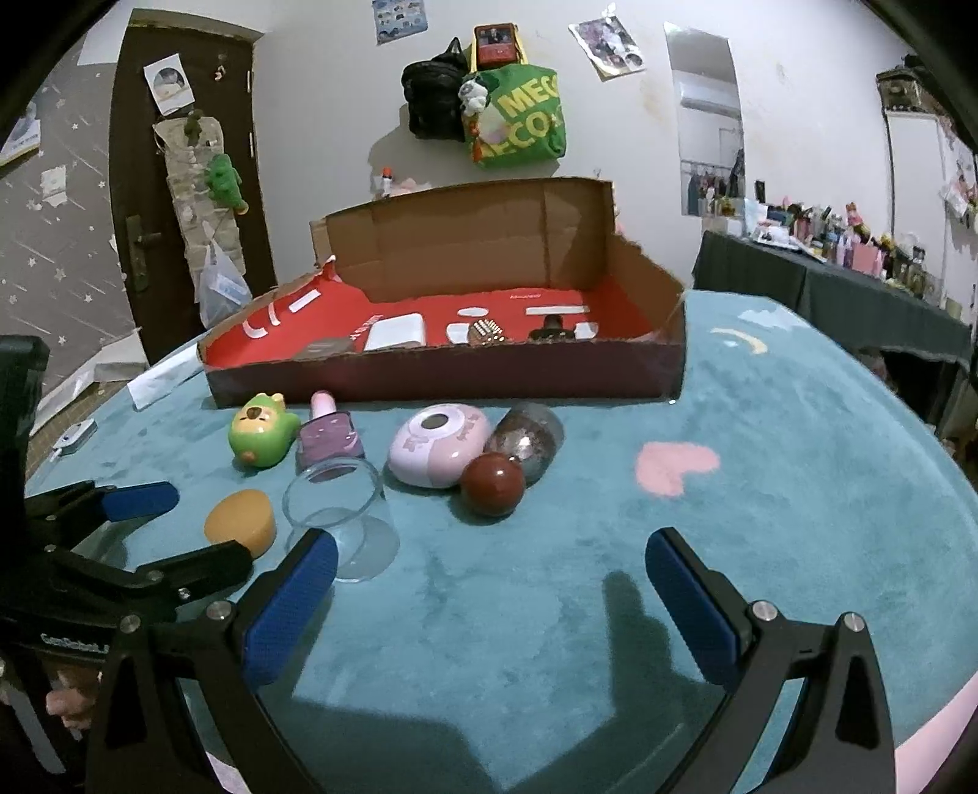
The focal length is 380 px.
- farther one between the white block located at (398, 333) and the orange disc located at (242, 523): white block
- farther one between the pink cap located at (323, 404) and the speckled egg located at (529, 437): pink cap
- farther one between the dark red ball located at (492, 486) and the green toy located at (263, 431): green toy
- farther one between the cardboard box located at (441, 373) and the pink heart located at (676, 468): cardboard box
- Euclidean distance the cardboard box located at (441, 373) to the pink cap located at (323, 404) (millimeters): 76
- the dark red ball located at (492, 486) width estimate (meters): 0.025
